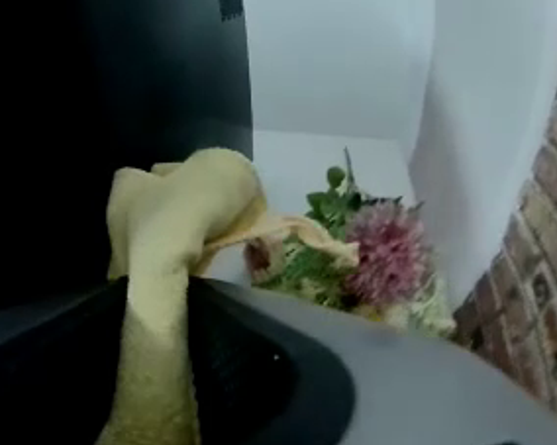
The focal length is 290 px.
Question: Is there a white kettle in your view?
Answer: No, I don't see a white kettle.

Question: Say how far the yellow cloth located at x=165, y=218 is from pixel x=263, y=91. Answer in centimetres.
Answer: Approximately 54.3 centimeters

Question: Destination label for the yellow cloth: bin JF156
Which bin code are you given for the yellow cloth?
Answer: Bin JF156

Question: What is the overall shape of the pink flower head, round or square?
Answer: Round

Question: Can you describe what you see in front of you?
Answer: A pale yellow cloth hangs over a black object close to the camera. Behind it, a pink flower with green leaves sits on a light surface, next to white surfaces. There is a brick pattern along the right side and a large dark area on the left.

